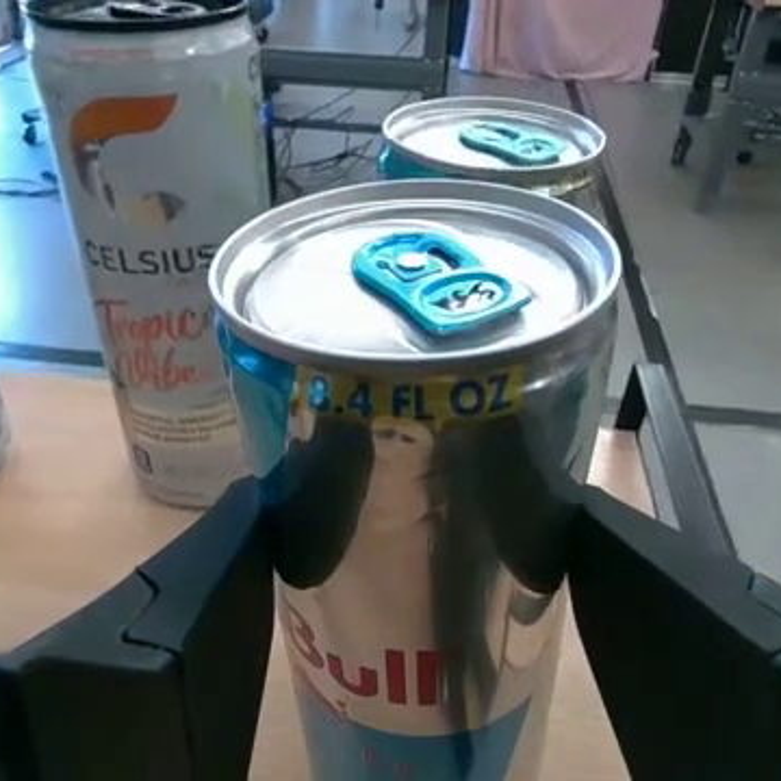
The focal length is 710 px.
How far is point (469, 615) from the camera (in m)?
0.09
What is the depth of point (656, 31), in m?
4.27
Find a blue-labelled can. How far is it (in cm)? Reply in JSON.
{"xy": [523, 144], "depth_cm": 16.0}
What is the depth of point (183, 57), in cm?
16.0
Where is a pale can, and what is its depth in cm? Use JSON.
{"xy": [148, 63], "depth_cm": 15.9}
